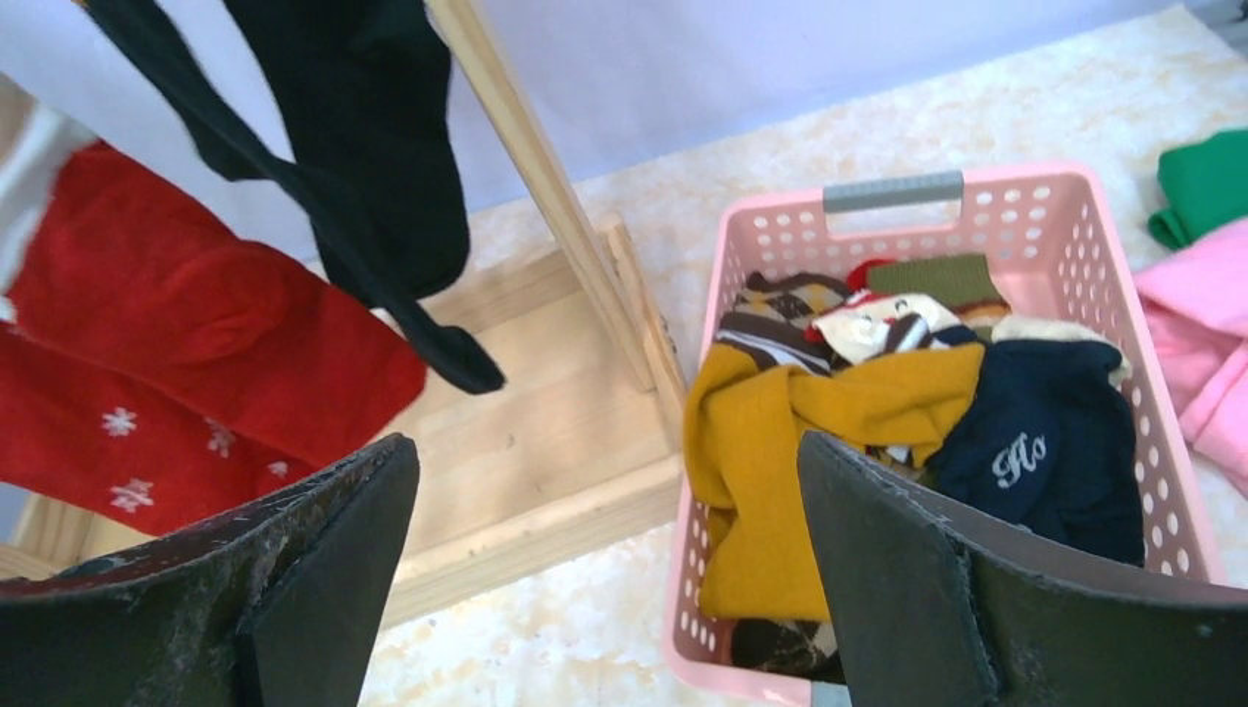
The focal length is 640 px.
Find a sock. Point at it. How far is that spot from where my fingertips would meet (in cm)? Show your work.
Where the fingertips would meet: at (607, 446), depth: about 14.9 cm
Sock: at (175, 302), depth: about 23.7 cm
Ahead = object depth - fingertip depth = 23.7 - 14.9 = 8.8 cm
Right of the fingertips: about -16.5 cm
Down from the fingertips: about -4.1 cm
Straight-line distance = sqrt(ahead^2 + right^2 + down^2) = sqrt(8.8^2 + (-16.5)^2 + (-4.1)^2) = 19.1 cm
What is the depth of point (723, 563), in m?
0.309
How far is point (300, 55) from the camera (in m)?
0.262
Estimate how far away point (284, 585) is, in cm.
8.8
